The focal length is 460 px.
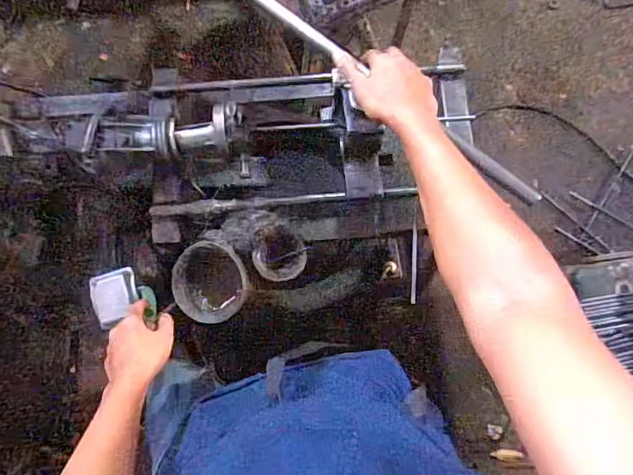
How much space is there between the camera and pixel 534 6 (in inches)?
61.45

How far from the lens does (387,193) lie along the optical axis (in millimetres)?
719

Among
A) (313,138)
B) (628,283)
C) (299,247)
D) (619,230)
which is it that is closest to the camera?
(313,138)

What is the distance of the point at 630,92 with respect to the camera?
1.406m

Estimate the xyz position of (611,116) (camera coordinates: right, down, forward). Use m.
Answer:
(0.953, -0.391, 1.445)

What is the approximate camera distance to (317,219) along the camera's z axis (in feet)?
2.497

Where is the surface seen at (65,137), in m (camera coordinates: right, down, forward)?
(-0.358, -0.144, 0.667)

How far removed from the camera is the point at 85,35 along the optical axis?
154.5cm

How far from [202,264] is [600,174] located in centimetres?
129.2

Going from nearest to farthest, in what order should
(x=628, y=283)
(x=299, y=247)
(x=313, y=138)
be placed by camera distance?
(x=313, y=138)
(x=299, y=247)
(x=628, y=283)

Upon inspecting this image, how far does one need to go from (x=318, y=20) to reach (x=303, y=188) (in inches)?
17.32

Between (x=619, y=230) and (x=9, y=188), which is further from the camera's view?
(x=619, y=230)

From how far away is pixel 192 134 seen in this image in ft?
2.237

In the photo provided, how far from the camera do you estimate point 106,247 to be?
80.6cm

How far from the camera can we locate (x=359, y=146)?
2.292 feet

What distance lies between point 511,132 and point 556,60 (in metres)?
0.320

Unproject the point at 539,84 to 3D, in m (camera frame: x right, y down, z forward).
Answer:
(0.746, -0.514, 1.500)

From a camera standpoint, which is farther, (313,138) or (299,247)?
(299,247)

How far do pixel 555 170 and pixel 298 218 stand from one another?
1.096 m

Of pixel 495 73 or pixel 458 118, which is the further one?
pixel 495 73

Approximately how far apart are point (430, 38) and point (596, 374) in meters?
1.450

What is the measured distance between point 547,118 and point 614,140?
0.705 ft

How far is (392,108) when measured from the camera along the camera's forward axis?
1.590 ft
